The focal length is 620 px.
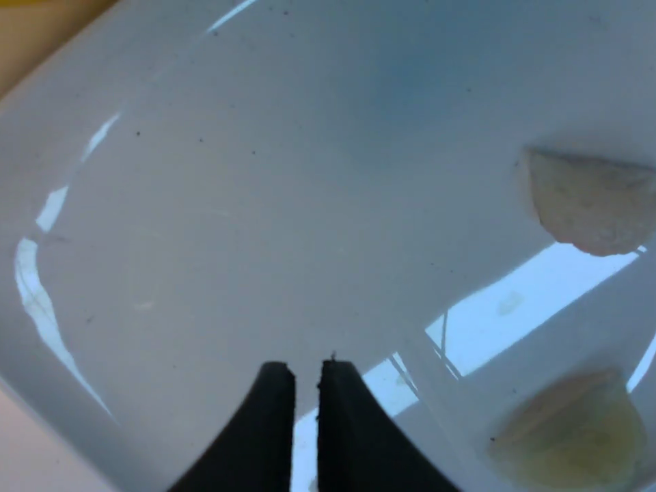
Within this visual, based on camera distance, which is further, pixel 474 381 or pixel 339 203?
pixel 474 381

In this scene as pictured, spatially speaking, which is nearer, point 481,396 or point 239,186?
point 239,186

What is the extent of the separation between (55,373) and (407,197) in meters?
0.125

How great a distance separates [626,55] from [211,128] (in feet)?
0.425

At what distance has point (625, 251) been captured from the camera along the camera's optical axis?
0.222m

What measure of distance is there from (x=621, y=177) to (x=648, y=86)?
29 mm

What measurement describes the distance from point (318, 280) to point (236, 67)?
0.234 feet

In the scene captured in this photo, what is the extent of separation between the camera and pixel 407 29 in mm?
180

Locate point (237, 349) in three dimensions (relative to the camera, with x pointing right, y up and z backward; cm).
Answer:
(-3.0, -3.5, -20.4)

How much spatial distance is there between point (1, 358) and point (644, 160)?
0.711 ft

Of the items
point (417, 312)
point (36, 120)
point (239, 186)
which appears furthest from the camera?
point (417, 312)

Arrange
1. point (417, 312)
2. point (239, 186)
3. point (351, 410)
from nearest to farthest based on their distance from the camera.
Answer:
point (351, 410), point (239, 186), point (417, 312)

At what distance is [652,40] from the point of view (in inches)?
7.76

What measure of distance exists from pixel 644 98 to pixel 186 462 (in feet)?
0.639

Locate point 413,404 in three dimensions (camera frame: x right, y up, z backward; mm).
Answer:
(31, -58, -227)

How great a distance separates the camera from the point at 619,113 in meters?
0.204

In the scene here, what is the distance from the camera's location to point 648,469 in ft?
0.870

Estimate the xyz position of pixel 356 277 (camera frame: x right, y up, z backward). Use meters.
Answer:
(0.009, -0.011, -0.204)

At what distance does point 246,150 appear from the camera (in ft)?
0.598

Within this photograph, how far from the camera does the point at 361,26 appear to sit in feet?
0.580

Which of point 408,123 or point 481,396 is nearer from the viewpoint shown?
point 408,123

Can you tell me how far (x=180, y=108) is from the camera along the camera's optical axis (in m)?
0.174

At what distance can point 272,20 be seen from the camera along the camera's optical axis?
0.171 m
